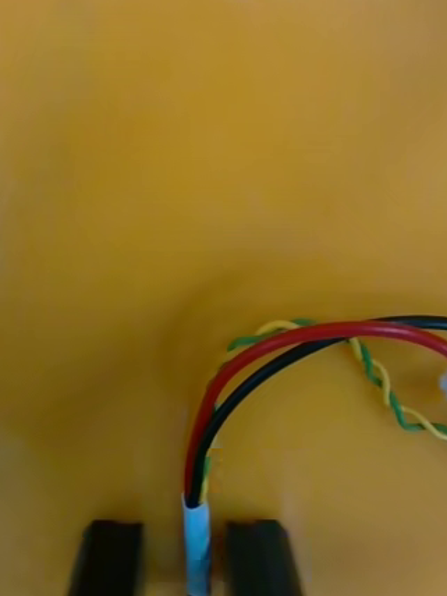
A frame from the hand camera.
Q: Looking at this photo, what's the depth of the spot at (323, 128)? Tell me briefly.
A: I'd say 0.072 m.
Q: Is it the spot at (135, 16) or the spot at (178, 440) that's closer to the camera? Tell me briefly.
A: The spot at (135, 16), by the look of it.
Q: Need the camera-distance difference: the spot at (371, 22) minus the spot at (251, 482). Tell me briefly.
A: My estimate is -0.031 m.
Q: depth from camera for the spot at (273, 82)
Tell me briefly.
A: 0.069 m.
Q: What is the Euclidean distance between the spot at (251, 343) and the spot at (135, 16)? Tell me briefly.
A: About 0.048 m apart.
